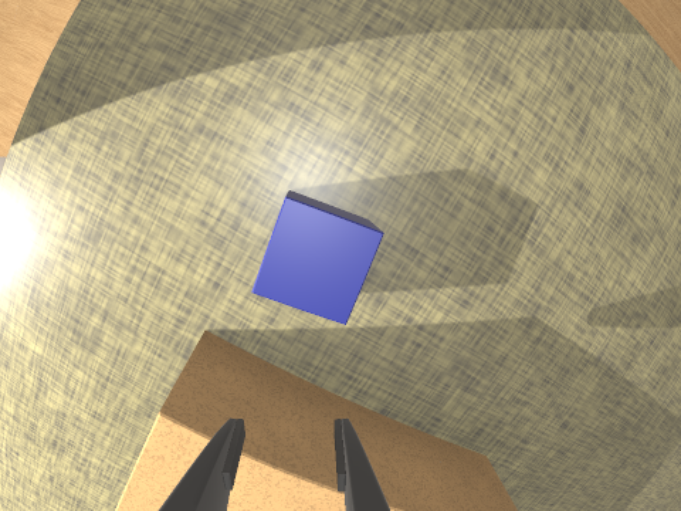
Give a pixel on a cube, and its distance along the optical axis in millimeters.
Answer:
(317, 257), 151 millimeters

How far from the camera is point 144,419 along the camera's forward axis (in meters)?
0.203

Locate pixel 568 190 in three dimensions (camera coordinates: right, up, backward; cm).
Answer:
(12.4, 3.5, -19.6)

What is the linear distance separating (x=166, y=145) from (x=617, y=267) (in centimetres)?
26.1

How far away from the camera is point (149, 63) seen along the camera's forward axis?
0.535 feet

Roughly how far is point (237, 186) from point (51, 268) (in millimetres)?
115

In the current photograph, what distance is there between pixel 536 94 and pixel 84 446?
339 mm

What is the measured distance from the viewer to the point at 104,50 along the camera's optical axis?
15.9 cm

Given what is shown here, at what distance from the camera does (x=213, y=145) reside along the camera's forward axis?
17.5cm

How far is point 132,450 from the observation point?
0.208 m

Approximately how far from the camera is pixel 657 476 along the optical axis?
268 mm

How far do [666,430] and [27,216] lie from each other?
49.4cm

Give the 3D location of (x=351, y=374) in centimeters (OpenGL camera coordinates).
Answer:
(0.6, -6.2, -20.7)

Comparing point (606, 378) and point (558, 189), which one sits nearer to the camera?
point (558, 189)

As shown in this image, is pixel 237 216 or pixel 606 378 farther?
pixel 606 378

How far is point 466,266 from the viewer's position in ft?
0.653

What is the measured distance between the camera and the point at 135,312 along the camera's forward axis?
189 mm

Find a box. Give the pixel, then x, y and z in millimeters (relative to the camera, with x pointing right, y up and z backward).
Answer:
[297,443], at (-16, -75, -150)
